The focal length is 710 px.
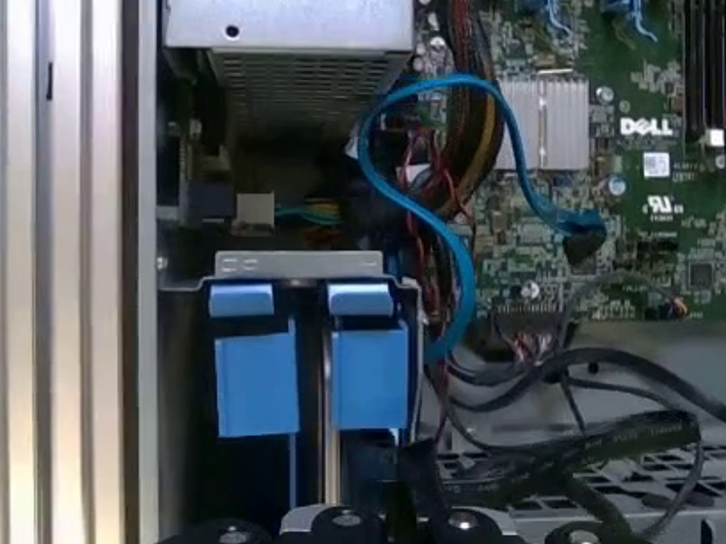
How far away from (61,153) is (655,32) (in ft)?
0.938

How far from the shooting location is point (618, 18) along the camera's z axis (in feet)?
1.095

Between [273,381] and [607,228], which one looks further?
[607,228]

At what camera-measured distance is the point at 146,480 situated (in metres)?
0.169

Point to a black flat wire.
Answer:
(598,443)

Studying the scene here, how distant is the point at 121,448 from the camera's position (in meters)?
0.325

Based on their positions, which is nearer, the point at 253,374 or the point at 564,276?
the point at 253,374

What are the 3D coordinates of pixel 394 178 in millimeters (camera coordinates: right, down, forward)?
(12, -38, 289)

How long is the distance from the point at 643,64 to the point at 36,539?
0.361 metres

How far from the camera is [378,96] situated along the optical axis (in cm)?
22.3

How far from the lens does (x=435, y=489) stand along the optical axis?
0.427 ft

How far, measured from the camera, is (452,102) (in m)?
0.278

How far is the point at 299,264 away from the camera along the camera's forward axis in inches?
7.27

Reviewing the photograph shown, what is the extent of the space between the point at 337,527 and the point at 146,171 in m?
0.096

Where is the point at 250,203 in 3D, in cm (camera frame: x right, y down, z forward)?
(-3.7, -2.2, 22.9)

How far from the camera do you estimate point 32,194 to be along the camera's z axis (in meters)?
0.318

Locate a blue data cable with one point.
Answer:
(431, 219)

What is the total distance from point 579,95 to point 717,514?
7.27 inches

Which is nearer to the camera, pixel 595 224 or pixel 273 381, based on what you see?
pixel 273 381
